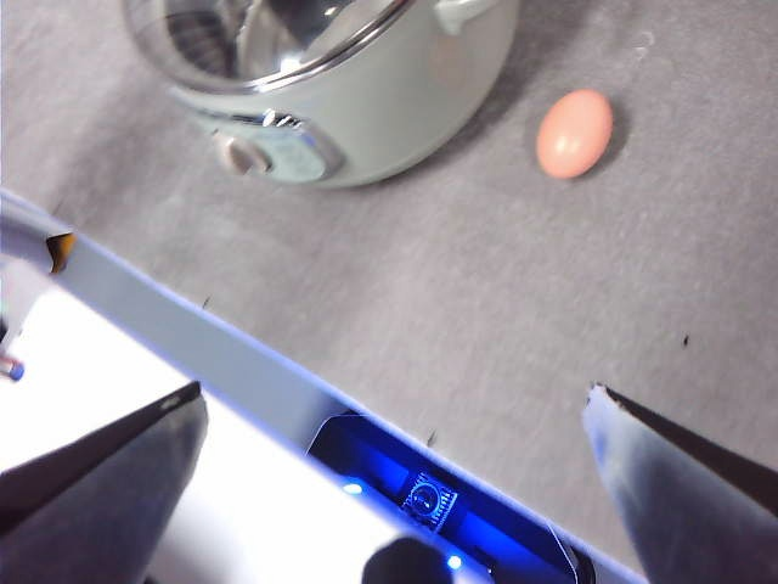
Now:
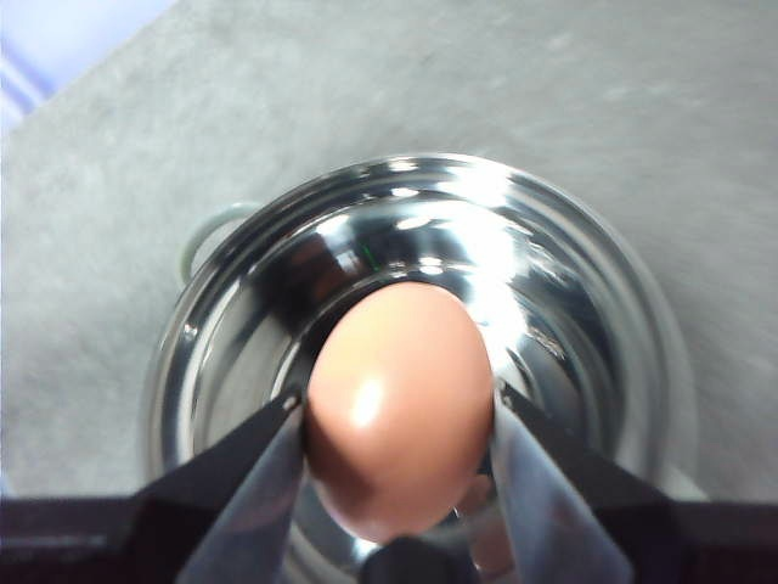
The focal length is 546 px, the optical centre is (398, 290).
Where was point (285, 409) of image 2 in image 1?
on the gripper
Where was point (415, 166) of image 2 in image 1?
out of view
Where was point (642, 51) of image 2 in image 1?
out of view
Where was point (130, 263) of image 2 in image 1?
[111, 61]
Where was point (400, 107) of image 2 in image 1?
out of view
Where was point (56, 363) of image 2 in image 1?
[80, 147]
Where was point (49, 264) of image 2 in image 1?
[51, 90]
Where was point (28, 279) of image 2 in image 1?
[39, 106]
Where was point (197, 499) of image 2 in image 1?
on the gripper
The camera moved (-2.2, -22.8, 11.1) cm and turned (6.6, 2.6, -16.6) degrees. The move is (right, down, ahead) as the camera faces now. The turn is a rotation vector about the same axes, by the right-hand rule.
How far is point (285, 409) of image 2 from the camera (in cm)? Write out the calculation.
Same point in image 1: it moves with the camera, so can't triangulate
Depth: about 11.0 cm
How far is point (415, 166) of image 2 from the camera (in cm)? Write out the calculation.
Same point in image 1: out of view, so can't triangulate
Depth: about 27.8 cm
